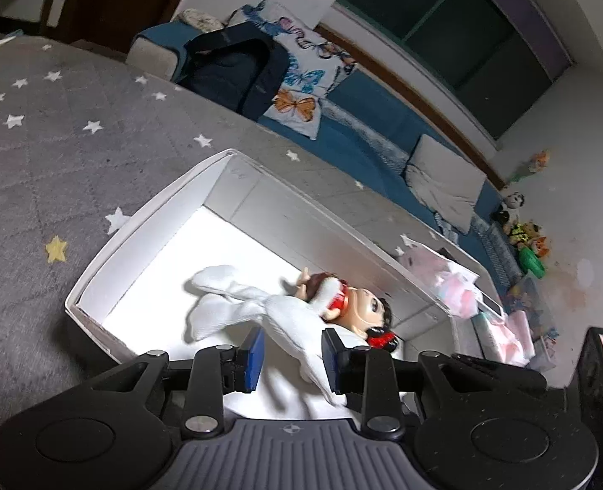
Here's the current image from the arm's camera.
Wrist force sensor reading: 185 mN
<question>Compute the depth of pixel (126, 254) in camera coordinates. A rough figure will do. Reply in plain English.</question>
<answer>The distance from the camera to pixel (126, 254) is 153 millimeters.</answer>
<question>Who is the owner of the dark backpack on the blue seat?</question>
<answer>The photo does not show who owns the backpack.</answer>
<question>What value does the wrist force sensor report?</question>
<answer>The wrist force sensor reports 185 mN.</answer>
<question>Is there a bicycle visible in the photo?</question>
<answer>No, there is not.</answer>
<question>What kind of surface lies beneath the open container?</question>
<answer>It is a grey quilted fabric surface decorated with stars.</answer>
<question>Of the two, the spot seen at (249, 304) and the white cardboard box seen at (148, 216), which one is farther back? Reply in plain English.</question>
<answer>Measured from the camera, the farther of the spot seen at (249, 304) and the white cardboard box seen at (148, 216) is the spot seen at (249, 304).</answer>
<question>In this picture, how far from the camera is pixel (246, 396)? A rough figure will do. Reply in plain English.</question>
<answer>Pixel (246, 396) appears at a camera distance of 197 millimeters.</answer>
